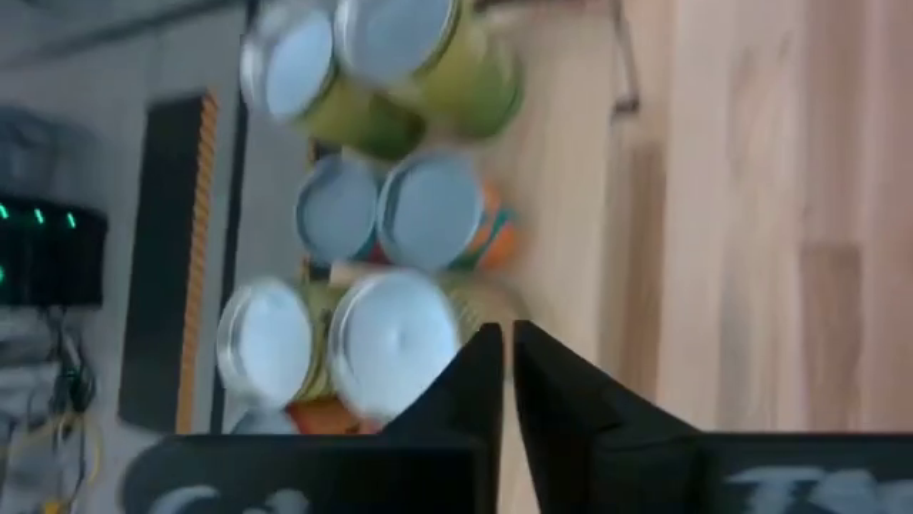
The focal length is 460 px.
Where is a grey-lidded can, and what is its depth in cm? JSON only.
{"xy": [340, 190], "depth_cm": 27.8}
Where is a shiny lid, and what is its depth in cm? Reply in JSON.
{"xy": [394, 329], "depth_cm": 20.0}
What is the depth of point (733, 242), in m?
0.360
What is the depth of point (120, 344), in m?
2.063
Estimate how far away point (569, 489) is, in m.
0.066
